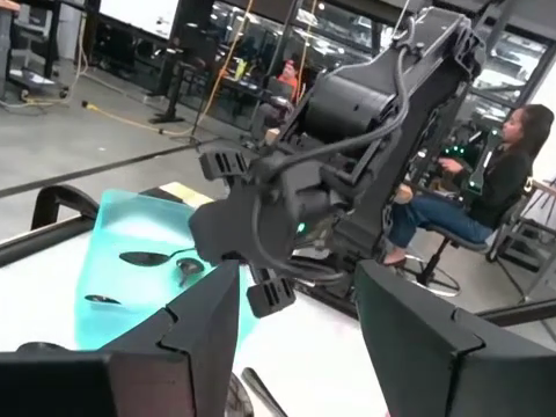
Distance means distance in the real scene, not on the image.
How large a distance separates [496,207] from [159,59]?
13.634ft

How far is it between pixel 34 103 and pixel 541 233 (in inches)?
198.86

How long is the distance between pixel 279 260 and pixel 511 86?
507.4 centimetres

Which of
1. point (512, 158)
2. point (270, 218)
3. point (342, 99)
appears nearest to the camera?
point (270, 218)

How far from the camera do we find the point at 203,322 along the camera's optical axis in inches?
2.66

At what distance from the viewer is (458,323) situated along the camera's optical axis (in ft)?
0.225

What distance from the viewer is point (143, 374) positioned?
4.1 cm

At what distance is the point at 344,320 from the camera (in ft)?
1.859

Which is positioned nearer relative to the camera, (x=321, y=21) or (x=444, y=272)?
(x=444, y=272)

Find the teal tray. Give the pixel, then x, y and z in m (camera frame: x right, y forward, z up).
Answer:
[139,272], at (-0.181, 0.479, -0.084)

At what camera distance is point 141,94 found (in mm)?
4574

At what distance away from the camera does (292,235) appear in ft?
0.826

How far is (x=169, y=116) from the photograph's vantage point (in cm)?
415.3

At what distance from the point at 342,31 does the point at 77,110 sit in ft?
9.648

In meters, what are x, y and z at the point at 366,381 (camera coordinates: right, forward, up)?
(0.108, 0.462, -0.213)

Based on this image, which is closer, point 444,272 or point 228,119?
point 444,272

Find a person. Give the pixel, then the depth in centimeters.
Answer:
[491,174], 200.2 centimeters

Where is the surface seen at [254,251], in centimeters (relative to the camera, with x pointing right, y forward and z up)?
(-1.7, 26.5, -3.1)

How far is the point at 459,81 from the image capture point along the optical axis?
1.479 feet
